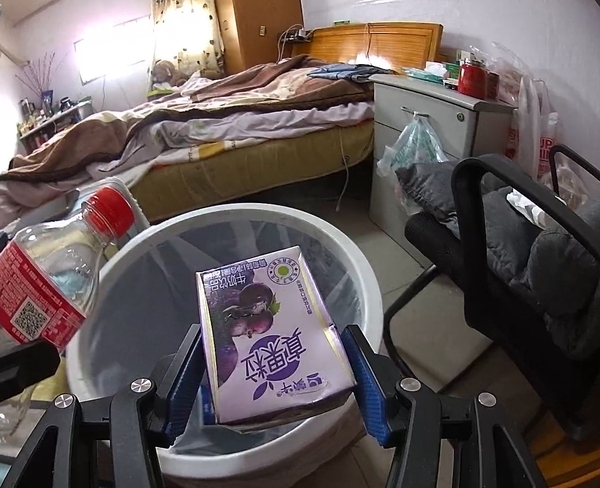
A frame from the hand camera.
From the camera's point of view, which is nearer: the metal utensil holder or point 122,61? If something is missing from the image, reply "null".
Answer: null
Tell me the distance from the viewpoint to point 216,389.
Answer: The camera is 8 centimeters from point 216,389.
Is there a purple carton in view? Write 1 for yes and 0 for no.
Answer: 1
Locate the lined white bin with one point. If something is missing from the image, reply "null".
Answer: 370,279
